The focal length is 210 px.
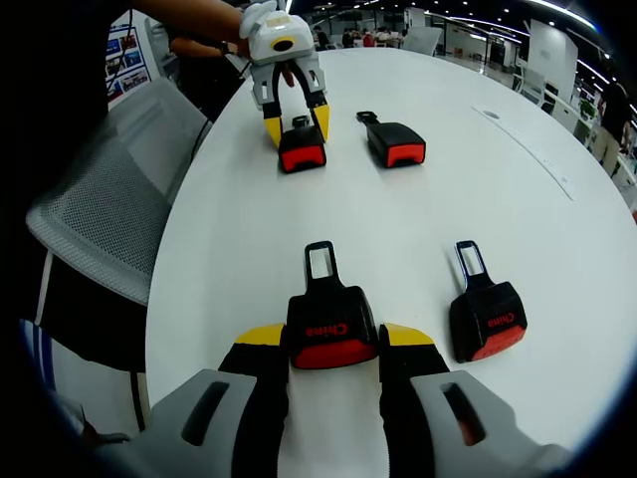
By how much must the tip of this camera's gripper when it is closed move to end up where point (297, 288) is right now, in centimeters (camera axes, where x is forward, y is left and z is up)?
(2.4, 2.4, 2.2)

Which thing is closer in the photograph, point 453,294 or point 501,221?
point 453,294

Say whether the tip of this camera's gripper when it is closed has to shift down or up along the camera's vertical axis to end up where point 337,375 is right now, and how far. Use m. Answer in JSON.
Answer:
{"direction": "down", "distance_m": 0.026}

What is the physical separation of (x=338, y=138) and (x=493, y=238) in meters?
0.222

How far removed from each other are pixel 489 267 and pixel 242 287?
20.1 cm

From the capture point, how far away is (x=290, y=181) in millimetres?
223

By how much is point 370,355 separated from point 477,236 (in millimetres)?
135

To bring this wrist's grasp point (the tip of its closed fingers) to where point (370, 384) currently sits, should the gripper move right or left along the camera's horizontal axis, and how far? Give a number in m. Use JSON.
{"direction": "right", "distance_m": 0.024}

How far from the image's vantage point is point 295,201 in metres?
0.202

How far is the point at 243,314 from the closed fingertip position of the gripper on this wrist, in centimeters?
6.7

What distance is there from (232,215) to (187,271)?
0.246 ft

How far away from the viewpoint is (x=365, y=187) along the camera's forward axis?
201 millimetres

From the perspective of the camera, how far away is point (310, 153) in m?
0.214

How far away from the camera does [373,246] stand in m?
0.161

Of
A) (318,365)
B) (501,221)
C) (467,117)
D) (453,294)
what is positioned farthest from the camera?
(467,117)

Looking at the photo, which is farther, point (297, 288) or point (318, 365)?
point (297, 288)

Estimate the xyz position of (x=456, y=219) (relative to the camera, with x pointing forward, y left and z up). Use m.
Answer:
(0.163, -0.118, 0.013)

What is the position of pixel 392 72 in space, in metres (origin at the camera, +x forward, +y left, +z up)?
(0.522, -0.226, 0.541)

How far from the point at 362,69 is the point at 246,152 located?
1.973 feet

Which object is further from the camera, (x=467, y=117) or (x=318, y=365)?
(x=467, y=117)

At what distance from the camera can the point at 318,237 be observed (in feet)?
0.570

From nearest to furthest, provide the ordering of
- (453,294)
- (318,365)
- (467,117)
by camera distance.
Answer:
(318,365), (453,294), (467,117)

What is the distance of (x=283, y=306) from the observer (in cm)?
14.3

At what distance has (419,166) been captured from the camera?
0.211 metres

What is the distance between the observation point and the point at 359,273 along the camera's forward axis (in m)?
0.150

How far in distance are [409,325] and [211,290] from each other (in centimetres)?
15.7

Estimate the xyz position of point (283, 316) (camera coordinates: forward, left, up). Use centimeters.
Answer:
(13.8, 2.9, -5.8)
